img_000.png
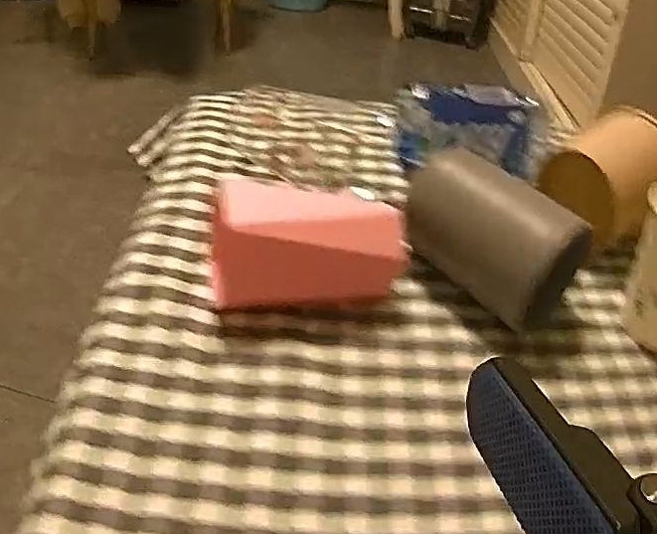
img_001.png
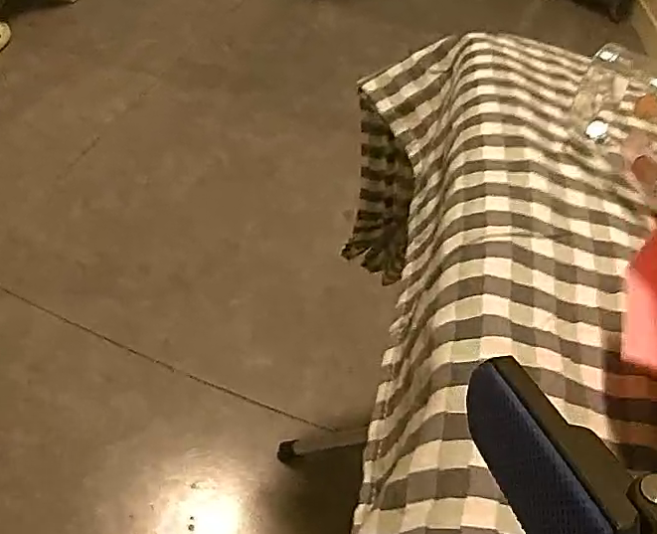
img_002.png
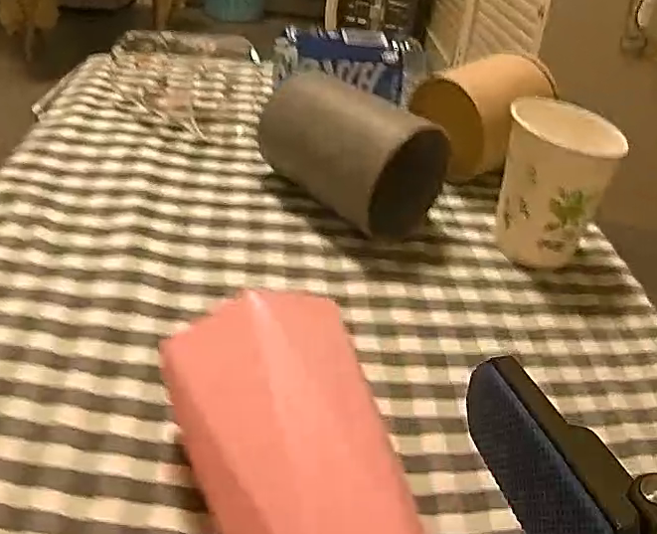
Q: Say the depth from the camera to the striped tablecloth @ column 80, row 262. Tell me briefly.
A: Somewhere near 285mm.
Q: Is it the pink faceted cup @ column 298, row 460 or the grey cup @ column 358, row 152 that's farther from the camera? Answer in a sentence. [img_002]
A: The grey cup is more distant.
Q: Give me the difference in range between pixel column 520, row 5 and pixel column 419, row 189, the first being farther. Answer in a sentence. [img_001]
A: Pixel column 520, row 5 is farther by 1560mm.
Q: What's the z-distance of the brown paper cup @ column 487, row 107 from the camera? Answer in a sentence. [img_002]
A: Its depth is about 378mm.
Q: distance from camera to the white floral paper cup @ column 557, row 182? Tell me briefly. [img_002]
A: Somewhere near 312mm.
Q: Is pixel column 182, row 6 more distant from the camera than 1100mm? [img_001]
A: Yes
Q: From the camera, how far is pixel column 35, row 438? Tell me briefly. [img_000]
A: 782mm from the camera.
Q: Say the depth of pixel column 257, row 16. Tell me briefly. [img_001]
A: Approximately 1447mm.
